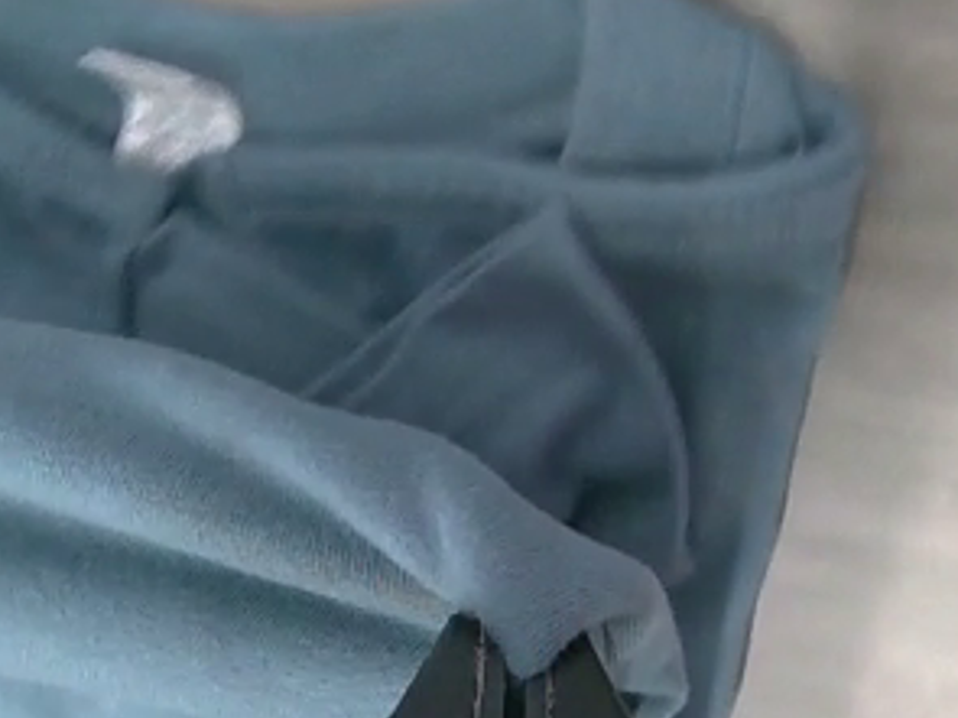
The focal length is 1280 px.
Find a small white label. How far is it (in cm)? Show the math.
Position in the image: (183, 118)
Edges: (140, 165), (170, 66)
Span in pixels = sqrt((170 - 140)^2 + (165 - 66)^2) = 103 px
True span ≈ 1.9 cm
Distance = focal length * true span / span in pixels = 1280 * 1.9 / 103 = 23.6 cm
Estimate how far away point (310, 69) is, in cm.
21.9
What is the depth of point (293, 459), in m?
0.15
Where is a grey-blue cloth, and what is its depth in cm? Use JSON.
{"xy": [79, 482], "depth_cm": 16.0}
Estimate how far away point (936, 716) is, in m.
0.22
